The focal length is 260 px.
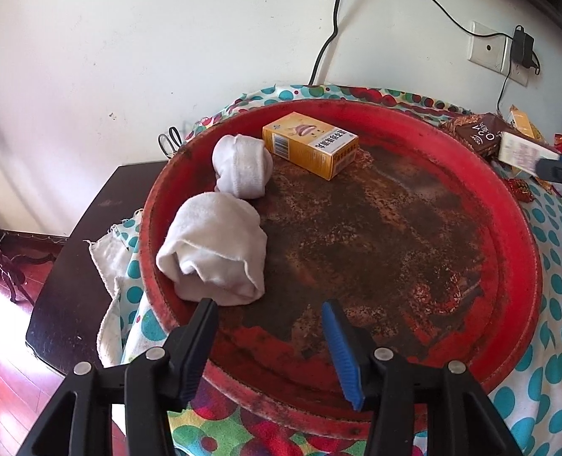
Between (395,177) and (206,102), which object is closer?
(395,177)

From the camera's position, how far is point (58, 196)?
683 mm

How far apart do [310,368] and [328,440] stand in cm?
4.5

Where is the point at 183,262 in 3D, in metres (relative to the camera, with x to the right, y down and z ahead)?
(-0.051, 0.018, 0.129)

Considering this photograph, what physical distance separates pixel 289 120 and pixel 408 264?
188 millimetres

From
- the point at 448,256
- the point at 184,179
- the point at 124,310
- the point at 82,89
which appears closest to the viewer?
the point at 448,256

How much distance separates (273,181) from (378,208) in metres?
0.099

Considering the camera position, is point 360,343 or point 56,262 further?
point 56,262

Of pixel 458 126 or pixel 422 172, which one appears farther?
pixel 458 126

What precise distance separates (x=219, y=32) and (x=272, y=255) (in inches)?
15.76

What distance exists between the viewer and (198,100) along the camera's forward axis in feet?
1.448

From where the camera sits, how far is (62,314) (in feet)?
0.953

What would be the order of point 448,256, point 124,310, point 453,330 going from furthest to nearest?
1. point 124,310
2. point 448,256
3. point 453,330

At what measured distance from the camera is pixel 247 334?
0.475ft

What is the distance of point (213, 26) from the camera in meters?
0.329

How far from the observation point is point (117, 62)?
366mm

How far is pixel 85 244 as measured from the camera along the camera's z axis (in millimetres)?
389

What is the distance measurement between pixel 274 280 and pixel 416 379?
0.385 feet

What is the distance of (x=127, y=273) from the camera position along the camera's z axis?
291mm

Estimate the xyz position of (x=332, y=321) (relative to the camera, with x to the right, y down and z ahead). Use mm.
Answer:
(21, 38, 99)

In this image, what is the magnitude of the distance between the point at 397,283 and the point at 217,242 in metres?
0.122

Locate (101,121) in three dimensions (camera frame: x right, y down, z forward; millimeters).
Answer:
(-426, -262, 469)

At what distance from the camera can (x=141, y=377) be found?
0.058m
